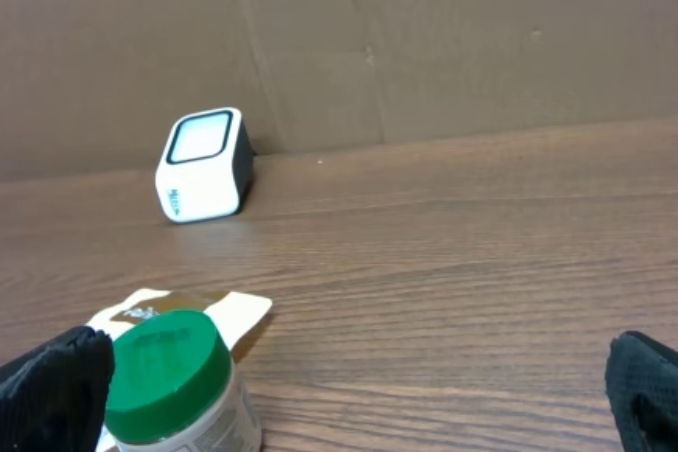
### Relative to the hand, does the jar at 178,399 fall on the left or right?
Left

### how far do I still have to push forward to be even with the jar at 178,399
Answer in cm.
About 9.6 centimeters

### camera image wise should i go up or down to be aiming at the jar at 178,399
Down

